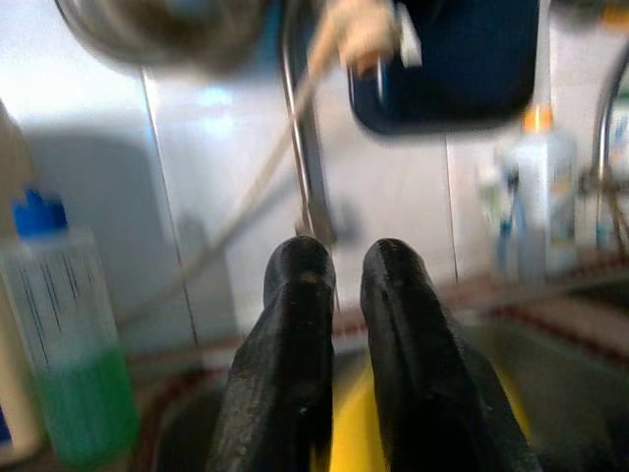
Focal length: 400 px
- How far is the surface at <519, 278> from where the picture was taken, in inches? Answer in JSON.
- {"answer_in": 19.2}
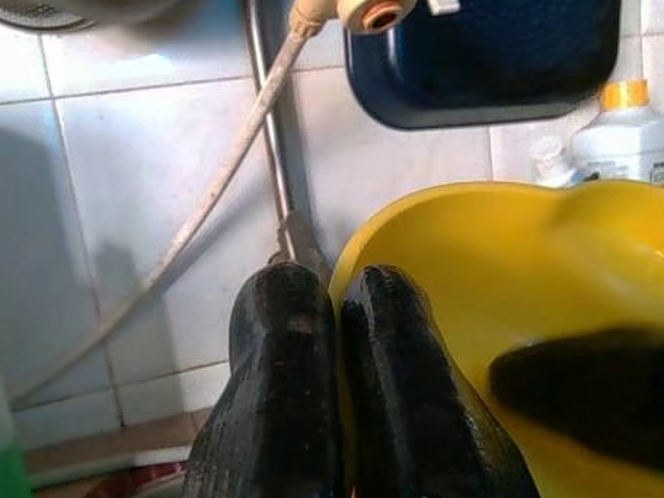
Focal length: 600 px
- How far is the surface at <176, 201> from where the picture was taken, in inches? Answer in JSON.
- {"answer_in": 18.6}
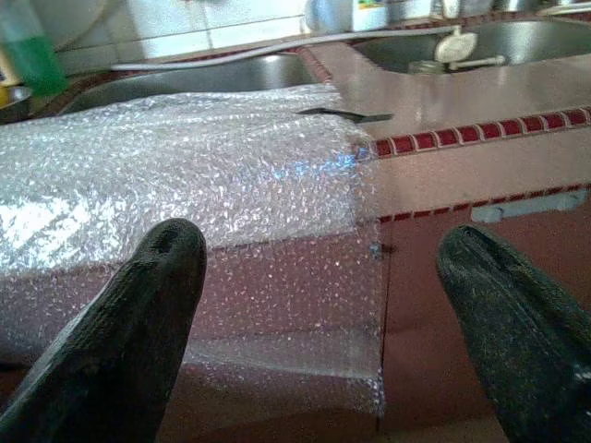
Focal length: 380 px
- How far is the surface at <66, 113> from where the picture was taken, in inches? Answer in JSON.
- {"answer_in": 22.6}
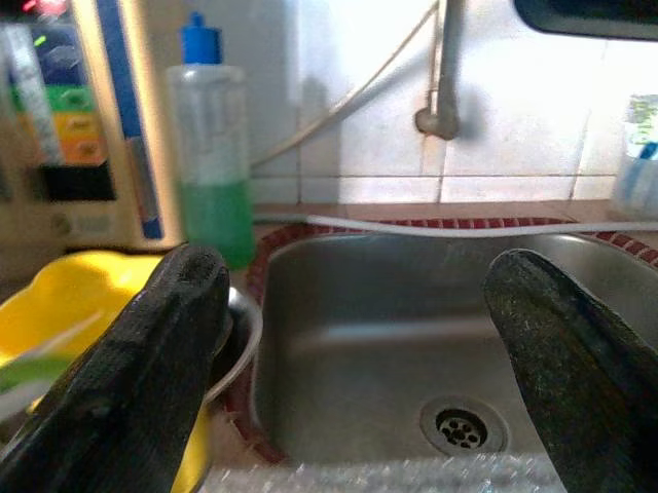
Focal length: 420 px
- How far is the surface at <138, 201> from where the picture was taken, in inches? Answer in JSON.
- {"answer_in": 13.6}
